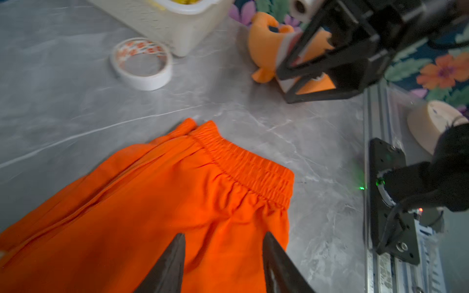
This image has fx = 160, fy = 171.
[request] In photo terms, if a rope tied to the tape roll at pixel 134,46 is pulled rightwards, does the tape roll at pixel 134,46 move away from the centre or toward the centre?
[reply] toward the centre
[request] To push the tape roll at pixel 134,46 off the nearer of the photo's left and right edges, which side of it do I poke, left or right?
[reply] right
